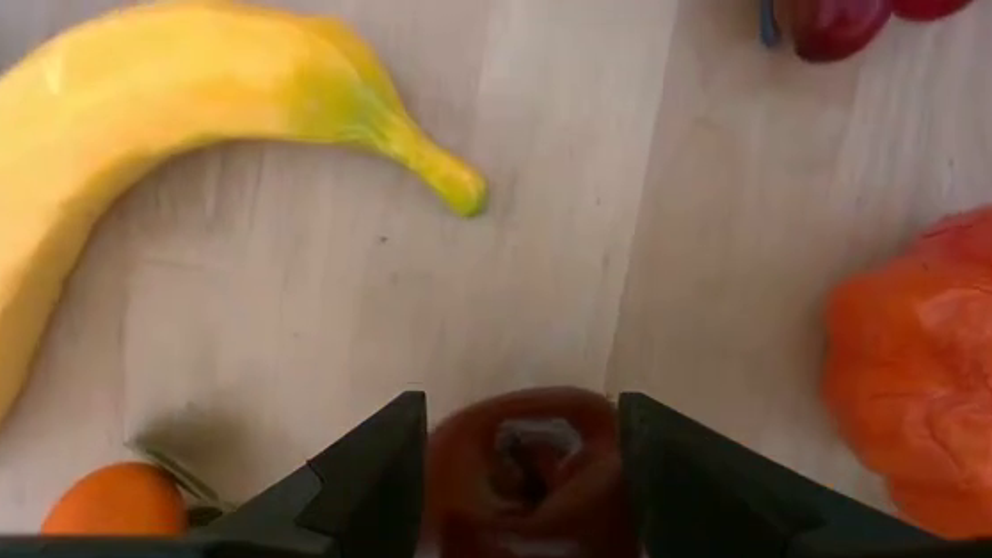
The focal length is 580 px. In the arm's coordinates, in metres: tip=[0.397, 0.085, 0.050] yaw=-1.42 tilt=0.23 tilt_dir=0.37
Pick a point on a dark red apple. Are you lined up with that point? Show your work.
Dark red apple: at (521, 480)
Going straight down, the gripper lands at: (519, 406)
Error right in the picture ~ 0.000 m
Error up in the picture ~ -0.010 m
Picture right, in the arm's axes = (cos(yaw), sin(yaw)) = (cos(-1.42), sin(-1.42)) = (0.150, -0.989)
Picture up, in the arm's axes = (-sin(yaw), cos(yaw)) = (0.989, 0.150)
Move = error right * picture right + error up * picture up = 0.000 * (0.150, -0.989) + (-0.010) * (0.989, 0.150) = (-0.010, -0.002) m
Target = tip + move = (0.397, 0.085) + (-0.010, -0.002) = (0.387, 0.083) m
Distance to move = sqrt((-0.010)**2 + (-0.002)**2) = 0.010 m
Lined up (within 0.02 m)? 0.010 < 0.02, so yes
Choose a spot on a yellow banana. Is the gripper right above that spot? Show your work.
Yellow banana: at (107, 178)
Going straight down, the gripper lands at: (519, 406)
Error right in the picture ~ -0.093 m
Error up in the picture ~ 0.051 m
Picture right, in the arm's axes = (cos(yaw), sin(yaw)) = (cos(-1.42), sin(-1.42)) = (0.150, -0.989)
Picture up, in the arm's axes = (-sin(yaw), cos(yaw)) = (0.989, 0.150)
Move = error right * picture right + error up * picture up = -0.093 * (0.150, -0.989) + 0.051 * (0.989, 0.150) = (0.036, 0.100) m
Target = tip + move = (0.397, 0.085) + (0.036, 0.100) = (0.433, 0.185) m
Distance to move = sqrt(0.036**2 + 0.100**2) = 0.106 m
Lined up (within 0.02 m)? 0.106 >= 0.02, so no
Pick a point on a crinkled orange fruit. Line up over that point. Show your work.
Crinkled orange fruit: at (944, 372)
Going straight down, the gripper lands at: (519, 406)
Error right in the picture ~ 0.081 m
Error up in the picture ~ 0.010 m
Picture right, in the arm's axes = (cos(yaw), sin(yaw)) = (cos(-1.42), sin(-1.42)) = (0.150, -0.989)
Picture up, in the arm's axes = (-sin(yaw), cos(yaw)) = (0.989, 0.150)
Move = error right * picture right + error up * picture up = 0.081 * (0.150, -0.989) + 0.010 * (0.989, 0.150) = (0.022, -0.079) m
Target = tip + move = (0.397, 0.085) + (0.022, -0.079) = (0.419, 0.006) m
Distance to move = sqrt(0.022**2 + (-0.079)**2) = 0.082 m
Lined up already (within 0.02 m)? 0.082 >= 0.02, so no
